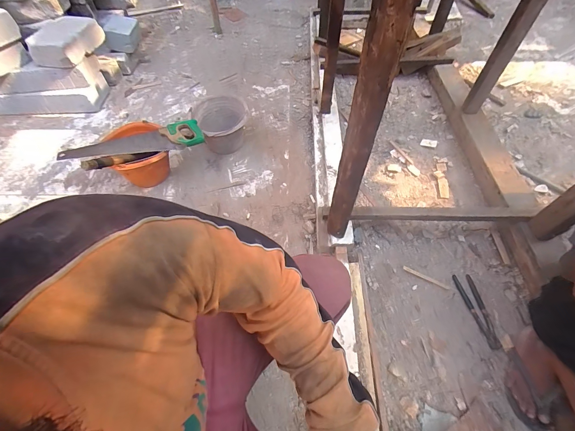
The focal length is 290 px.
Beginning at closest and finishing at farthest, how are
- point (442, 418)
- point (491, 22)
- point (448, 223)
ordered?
1. point (442, 418)
2. point (448, 223)
3. point (491, 22)

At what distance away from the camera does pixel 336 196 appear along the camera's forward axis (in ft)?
2.540

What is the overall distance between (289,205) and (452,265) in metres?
0.590

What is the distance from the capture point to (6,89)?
4.259 feet

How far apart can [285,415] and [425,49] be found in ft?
5.690

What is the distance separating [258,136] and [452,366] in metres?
1.099

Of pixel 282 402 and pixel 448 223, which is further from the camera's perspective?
pixel 448 223

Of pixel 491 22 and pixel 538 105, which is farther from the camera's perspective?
pixel 491 22

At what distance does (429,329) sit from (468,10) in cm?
230.1

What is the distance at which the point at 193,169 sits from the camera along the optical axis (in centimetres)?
121.6

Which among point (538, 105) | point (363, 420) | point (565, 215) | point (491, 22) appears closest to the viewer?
point (363, 420)

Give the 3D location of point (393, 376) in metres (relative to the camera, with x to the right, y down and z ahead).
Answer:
(0.286, 0.434, 0.775)

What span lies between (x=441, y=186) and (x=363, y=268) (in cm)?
52.5

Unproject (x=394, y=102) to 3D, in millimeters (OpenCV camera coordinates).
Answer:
(540, -574, 1455)

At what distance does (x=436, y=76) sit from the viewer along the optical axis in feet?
4.805

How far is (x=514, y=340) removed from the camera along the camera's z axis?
31.78 inches

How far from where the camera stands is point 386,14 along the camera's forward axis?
1.377 feet

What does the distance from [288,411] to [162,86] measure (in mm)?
1572

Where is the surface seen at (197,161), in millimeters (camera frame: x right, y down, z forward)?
(-389, -233, 1243)

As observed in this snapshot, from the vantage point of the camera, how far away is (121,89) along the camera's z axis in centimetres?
149.4

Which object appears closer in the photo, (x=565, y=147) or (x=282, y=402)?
(x=282, y=402)

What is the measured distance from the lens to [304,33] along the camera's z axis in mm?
1865

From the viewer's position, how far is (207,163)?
1.220m
